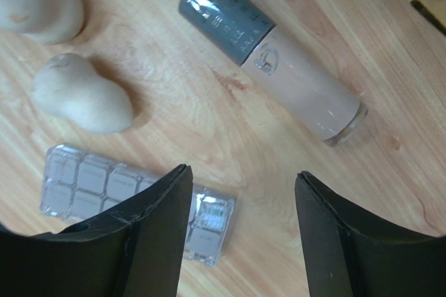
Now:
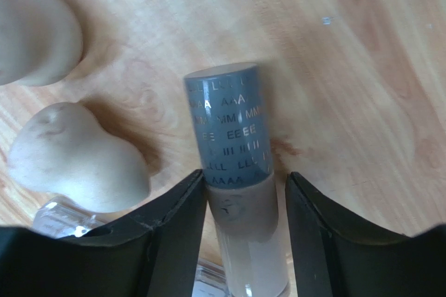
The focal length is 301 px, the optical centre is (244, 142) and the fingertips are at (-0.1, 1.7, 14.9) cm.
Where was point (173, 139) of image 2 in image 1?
[151, 83]
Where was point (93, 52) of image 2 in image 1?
[92, 22]
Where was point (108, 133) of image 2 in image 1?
[102, 76]
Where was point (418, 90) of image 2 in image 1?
[330, 28]
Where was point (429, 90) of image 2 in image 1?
[339, 27]
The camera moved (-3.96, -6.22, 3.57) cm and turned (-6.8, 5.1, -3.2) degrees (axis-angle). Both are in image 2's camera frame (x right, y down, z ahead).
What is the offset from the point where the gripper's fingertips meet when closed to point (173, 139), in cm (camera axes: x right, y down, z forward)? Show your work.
In image 1: (151, 83)
Lens distortion: small
With the camera's turn undone = (151, 83) rotated by (6.8, -5.1, 3.2) degrees = (122, 36)
Disparity in y = 36 − 139 = -103 px
Pixels from centre = 36 − 142 = -106 px
Depth = (focal length × move down − pixels from centre × move ahead) / disparity = (301 × (-6.22) − (-106) × 3.57) / (-103) = (-1872.22 − (-378.42)) / (-103) = -1493.8 / (-103) = 14.5 cm
Right of the camera = (x − centre x) × depth / focal length = (173 − 244) × 14.5 / 301 = -3.4 cm
Down from the camera = (y − centre y) × depth / focal length = (139 − 142) × 14.5 / 301 = -0.1 cm
From the fingertips = (right, down, depth) − fingertips = (-3.4, -0.1, 14.5) − (-0.1, 1.7, 14.9) = (-3.3, -1.8, -0.4) cm
Is that point where the fingertips would close? maybe
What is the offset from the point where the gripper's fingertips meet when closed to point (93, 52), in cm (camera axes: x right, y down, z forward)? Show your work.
In image 1: (92, 22)
Lens distortion: small
With the camera's turn undone = (92, 22) rotated by (6.8, -5.1, 3.2) degrees = (55, -40)
Disparity in y = -40 − 52 = -92 px
Pixels from centre = -40 − 142 = -182 px
Depth = (focal length × move down − pixels from centre × move ahead) / disparity = (301 × (-6.22) − (-182) × 3.57) / (-92) = (-1872.22 − (-649.74)) / (-92) = -1222.48 / (-92) = 13.3 cm
Right of the camera = (x − centre x) × depth / focal length = (93 − 244) × 13.3 / 301 = -6.7 cm
Down from the camera = (y − centre y) × depth / focal length = (52 − 142) × 13.3 / 301 = -4.0 cm
From the fingertips = (right, down, depth) − fingertips = (-6.7, -4.0, 13.3) − (-0.1, 1.7, 14.9) = (-6.6, -5.7, -1.6) cm
Is that point where the fingertips would close? no
